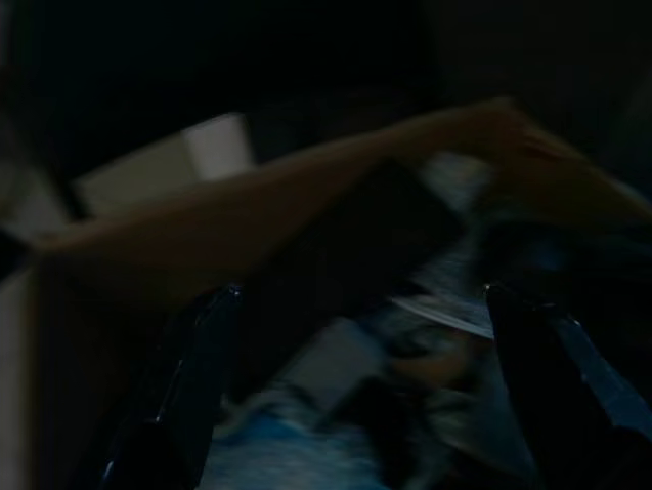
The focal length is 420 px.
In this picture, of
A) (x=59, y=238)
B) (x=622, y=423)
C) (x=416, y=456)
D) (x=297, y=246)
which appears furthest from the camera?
(x=297, y=246)

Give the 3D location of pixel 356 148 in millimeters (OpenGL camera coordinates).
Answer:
(29, 89, -389)

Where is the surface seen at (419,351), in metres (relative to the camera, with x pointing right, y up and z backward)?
(0.069, -0.078, -0.311)

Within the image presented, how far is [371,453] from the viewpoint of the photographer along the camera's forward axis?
0.284m

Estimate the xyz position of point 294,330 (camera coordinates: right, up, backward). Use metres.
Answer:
(-0.024, -0.067, -0.329)

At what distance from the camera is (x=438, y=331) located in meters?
0.313

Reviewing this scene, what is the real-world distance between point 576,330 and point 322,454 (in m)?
0.234

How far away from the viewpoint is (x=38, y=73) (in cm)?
36.6

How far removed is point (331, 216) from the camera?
15.62 inches

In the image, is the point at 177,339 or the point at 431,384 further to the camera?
the point at 431,384

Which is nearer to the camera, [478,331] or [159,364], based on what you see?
[159,364]

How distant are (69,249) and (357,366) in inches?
9.54

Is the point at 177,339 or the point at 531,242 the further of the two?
the point at 531,242

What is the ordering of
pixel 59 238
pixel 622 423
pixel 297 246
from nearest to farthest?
1. pixel 622 423
2. pixel 59 238
3. pixel 297 246

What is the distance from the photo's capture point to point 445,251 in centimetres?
29.5

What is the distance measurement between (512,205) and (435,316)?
212 mm

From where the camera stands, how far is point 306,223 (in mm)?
419

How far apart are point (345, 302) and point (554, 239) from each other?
0.185m

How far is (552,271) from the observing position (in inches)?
13.20

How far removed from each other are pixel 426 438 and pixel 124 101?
1.271 ft

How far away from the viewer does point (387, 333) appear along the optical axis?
1.049ft

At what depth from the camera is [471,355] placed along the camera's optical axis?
306 mm

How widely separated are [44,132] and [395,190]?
1.042 ft
